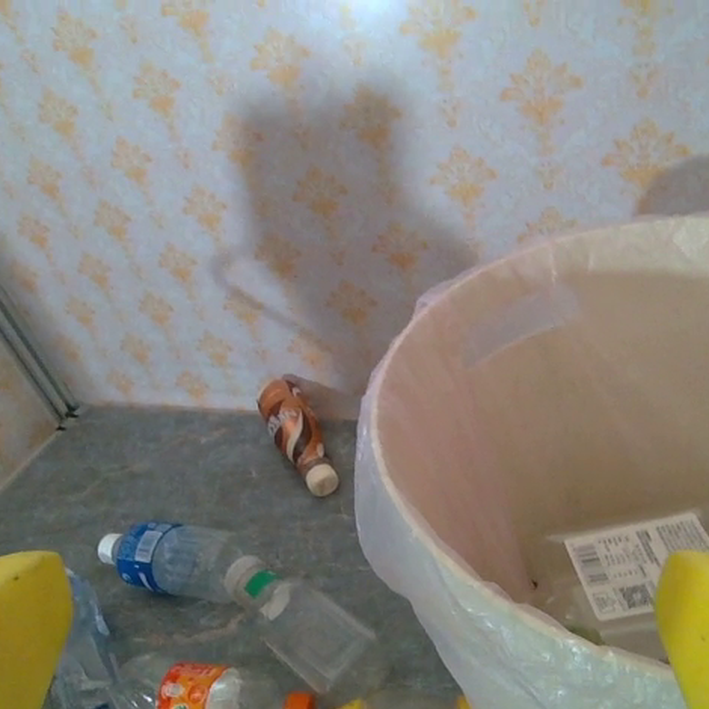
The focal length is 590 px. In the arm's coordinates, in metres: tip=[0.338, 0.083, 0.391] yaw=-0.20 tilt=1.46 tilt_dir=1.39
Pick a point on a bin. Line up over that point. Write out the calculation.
Bin: at (658, 379)
Going straight down, the gripper lands: below the picture
Error right in the picture ≈ 0.146 m
Error up in the picture ≈ 0.235 m
Picture right, in the arm's axes = (cos(yaw), sin(yaw)) = (cos(-0.20), sin(-0.20)) = (0.980, -0.199)
Picture up, in the arm's axes = (-sin(yaw), cos(yaw)) = (0.199, 0.980)
Move = error right * picture right + error up * picture up = 0.146 * (0.980, -0.199) + 0.235 * (0.199, 0.980) = (0.190, 0.201) m
Target = tip + move = (0.338, 0.083) + (0.190, 0.201) = (0.528, 0.284) m
Length of the move = sqrt(0.190^2 + 0.201^2) = 0.277 m
Lined up to begin with (within 0.02 m)? 0.277 >= 0.02, so no
